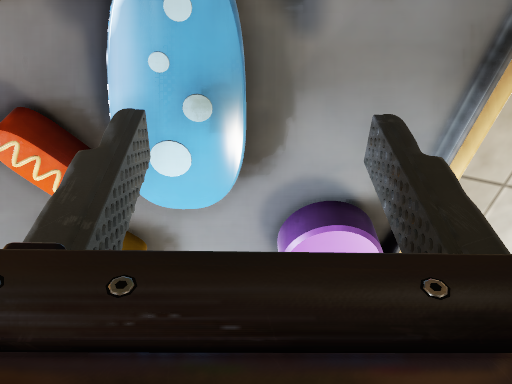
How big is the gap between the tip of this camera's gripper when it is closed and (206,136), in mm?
32

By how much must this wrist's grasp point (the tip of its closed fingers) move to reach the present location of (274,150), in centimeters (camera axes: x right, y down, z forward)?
(0.8, 0.0, 5.5)

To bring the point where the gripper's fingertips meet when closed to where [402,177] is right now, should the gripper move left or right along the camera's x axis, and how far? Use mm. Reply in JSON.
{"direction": "right", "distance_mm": 41}

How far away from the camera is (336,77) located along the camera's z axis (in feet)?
0.647

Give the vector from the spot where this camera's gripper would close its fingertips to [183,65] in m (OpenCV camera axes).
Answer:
(-0.028, -0.027, 0.006)

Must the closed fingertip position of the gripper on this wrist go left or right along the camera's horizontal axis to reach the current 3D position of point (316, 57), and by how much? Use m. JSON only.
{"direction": "right", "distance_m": 0.025}

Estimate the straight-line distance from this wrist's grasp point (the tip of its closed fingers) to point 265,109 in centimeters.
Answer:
4.6

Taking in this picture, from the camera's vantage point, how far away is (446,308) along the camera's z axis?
7.0cm

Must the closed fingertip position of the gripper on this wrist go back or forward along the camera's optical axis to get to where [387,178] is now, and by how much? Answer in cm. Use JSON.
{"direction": "back", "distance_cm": 2.3}

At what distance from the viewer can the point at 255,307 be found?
69 mm

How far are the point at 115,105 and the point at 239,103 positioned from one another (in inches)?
1.93

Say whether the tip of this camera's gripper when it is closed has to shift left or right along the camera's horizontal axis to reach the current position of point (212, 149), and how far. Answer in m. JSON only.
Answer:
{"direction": "left", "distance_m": 0.020}

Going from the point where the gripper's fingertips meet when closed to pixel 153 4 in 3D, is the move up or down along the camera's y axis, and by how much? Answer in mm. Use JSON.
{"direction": "up", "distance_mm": 45}

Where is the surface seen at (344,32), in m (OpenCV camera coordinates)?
(0.037, -0.066, 0.186)

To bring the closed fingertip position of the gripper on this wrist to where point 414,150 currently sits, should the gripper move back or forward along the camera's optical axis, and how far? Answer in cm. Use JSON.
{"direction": "back", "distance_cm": 2.6}

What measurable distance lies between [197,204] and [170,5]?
0.087 meters

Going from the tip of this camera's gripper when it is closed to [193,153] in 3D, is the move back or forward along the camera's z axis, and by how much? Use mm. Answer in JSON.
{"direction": "forward", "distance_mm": 29}

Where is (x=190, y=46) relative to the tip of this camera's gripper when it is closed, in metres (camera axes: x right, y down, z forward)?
(-0.025, -0.033, 0.002)

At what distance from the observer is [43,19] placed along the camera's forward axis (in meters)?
0.180
